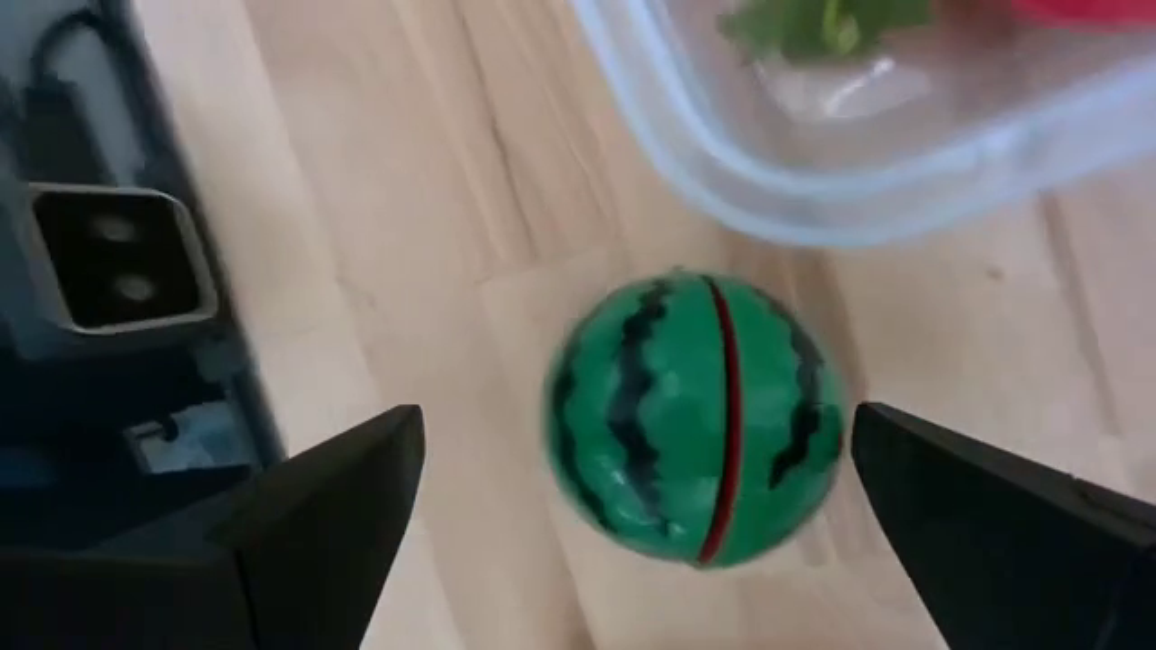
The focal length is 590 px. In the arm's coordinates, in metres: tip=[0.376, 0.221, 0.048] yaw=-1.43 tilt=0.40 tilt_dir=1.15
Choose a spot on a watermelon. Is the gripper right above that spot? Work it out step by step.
Watermelon: pixel (696, 414)
Going straight down, the gripper lands at: (636, 427)
Error right in the image ≈ 0.012 m
Error up in the image ≈ 0.005 m
Image right, in the arm's axes = (cos(yaw), sin(yaw)) = (cos(-1.43), sin(-1.43)) = (0.140, -0.990)
Image up, in the arm's axes = (-sin(yaw), cos(yaw)) = (0.990, 0.140)
Move = error right * image right + error up * image up = 0.012 * (0.140, -0.990) + 0.005 * (0.990, 0.140) = (0.007, -0.011) m
Target = tip + move = (0.376, 0.221) + (0.007, -0.011) = (0.383, 0.210) m
Distance to move = sqrt(0.007^2 + (-0.011)^2) = 0.013 m
Lined up (within 0.02 m)? 0.013 < 0.02, so yes
